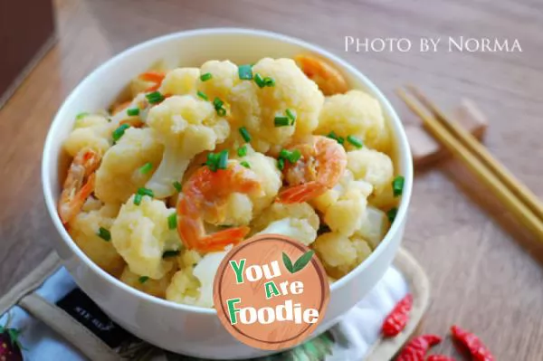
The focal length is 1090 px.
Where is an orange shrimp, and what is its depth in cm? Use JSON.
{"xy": [214, 204], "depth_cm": 42.1}
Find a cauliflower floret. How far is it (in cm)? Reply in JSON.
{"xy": [183, 137], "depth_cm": 42.8}
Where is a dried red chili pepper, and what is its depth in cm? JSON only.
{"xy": [397, 318], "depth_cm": 48.5}
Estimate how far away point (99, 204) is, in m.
0.45
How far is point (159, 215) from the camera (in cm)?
42.1
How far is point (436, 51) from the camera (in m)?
0.61
